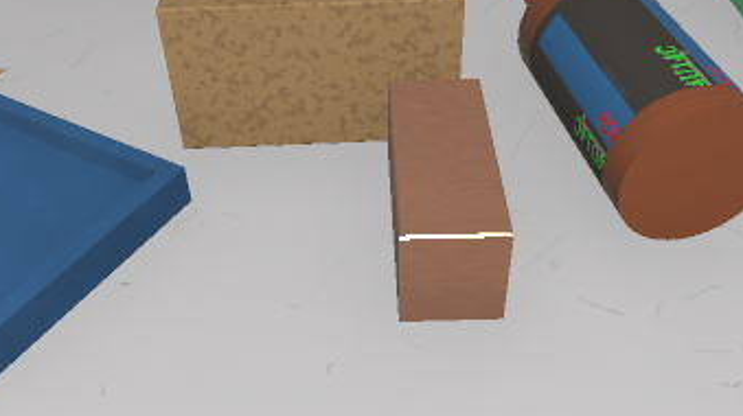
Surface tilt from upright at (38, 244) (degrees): 90
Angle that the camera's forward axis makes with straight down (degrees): 48
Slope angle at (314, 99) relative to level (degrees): 90
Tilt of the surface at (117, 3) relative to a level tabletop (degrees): 0
